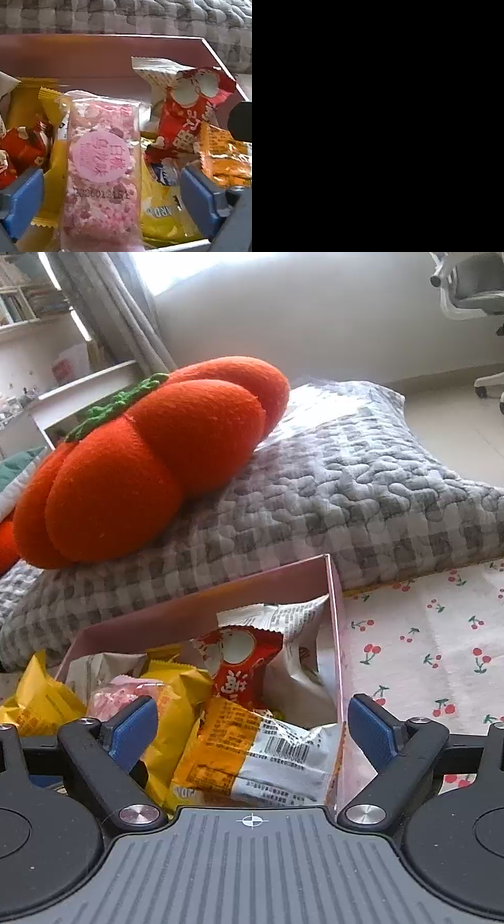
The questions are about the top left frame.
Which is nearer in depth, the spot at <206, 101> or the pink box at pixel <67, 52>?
the spot at <206, 101>
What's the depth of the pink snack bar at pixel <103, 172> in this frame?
6.4 inches
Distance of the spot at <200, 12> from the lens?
13.6 inches
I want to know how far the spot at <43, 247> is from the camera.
6.6 inches
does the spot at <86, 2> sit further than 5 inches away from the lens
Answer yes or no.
yes
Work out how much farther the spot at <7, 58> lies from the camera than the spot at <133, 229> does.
4.9 inches
